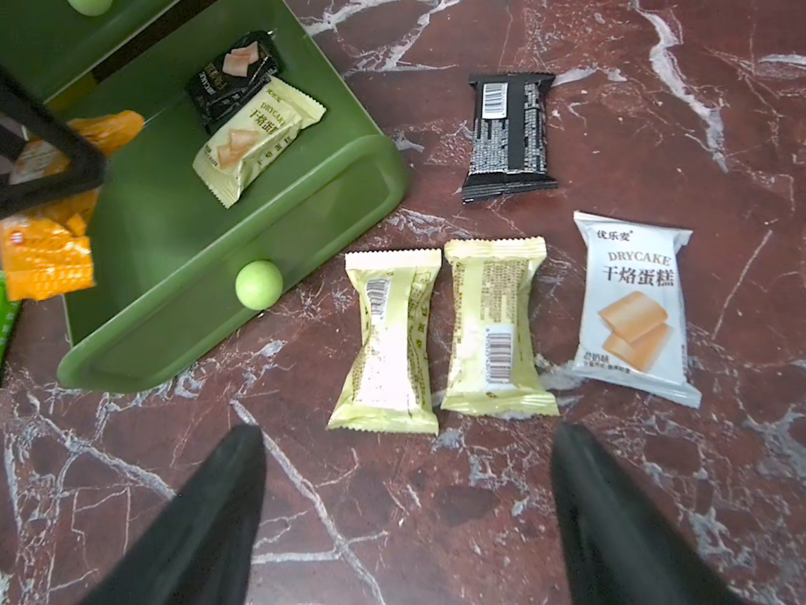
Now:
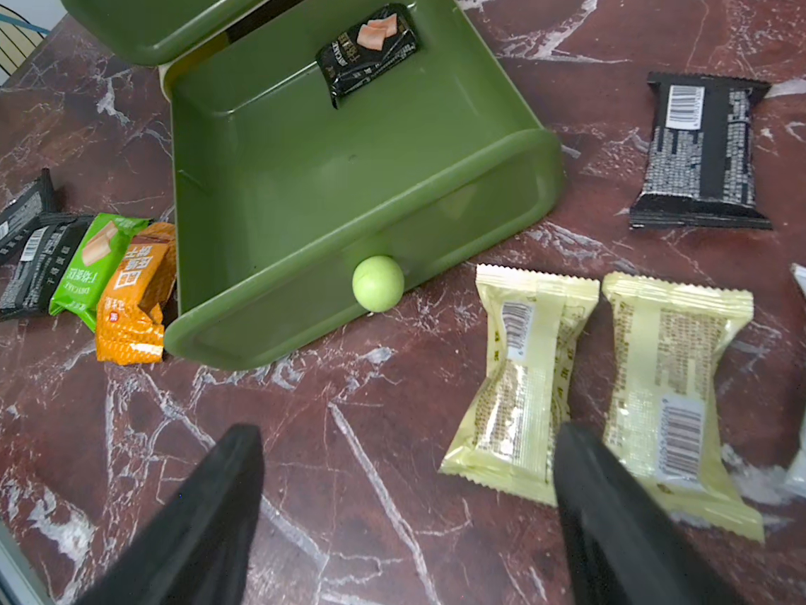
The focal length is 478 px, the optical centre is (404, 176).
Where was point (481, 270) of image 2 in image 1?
[350, 258]
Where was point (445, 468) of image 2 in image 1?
[331, 425]
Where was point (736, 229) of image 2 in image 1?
[537, 191]
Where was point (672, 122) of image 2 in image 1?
[486, 113]
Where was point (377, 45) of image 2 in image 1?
[241, 72]
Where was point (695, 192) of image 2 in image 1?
[505, 167]
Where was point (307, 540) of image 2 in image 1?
hidden
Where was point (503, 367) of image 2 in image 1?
[370, 333]
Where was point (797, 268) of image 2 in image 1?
[576, 214]
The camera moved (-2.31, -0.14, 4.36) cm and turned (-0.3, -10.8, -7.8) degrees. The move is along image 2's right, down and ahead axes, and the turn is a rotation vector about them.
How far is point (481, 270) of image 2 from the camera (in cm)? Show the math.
Match in image 1: (350, 258)
Lens distortion: small
Without the rotation = (350, 258) rotated by (0.3, 10.8, 7.8) degrees = (430, 253)
Shift in x = 430 - 481 = -51 px
Pixels from centre = 430 - 404 = 26 px
Depth = (focal length * move right - pixels from centre * move ahead) / shift = (478 * (-2.31) - 26 * 4.36) / (-51) = (-1104.18 - 113.36) / (-51) = -1217.54 / (-51) = 23.9 cm
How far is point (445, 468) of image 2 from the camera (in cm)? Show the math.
Match in image 1: (331, 425)
Lens distortion: small, but non-square pixels can throw off triangulation
Estimated depth ~ 19.3 cm
